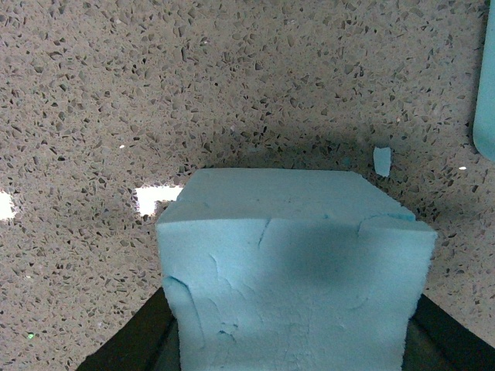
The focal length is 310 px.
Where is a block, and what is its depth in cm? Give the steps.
Pixel: (295, 270)
Endpoints: (162, 269), (427, 269)
Apparent size = 427 - 162 = 265 px
Physical size ≈ 5.7 cm
Depth = focal length · physical size / apparent size = 310 · 5.7 / 265 = 6.7 cm
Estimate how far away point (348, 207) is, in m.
0.073
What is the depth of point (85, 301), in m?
0.133
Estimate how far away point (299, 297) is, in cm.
6.8
